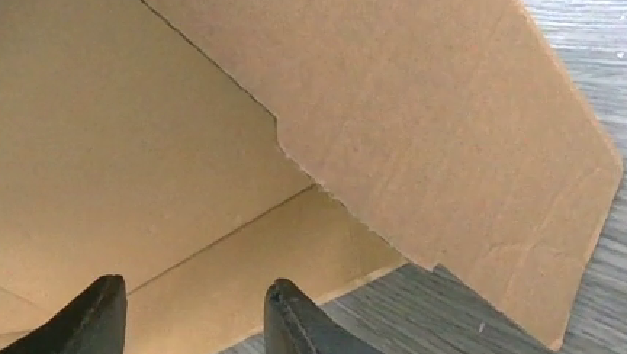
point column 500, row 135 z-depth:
15 cm
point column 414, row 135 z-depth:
13 cm
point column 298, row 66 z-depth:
11 cm
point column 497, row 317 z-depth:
20 cm
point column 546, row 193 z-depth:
17 cm
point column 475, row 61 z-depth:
14 cm
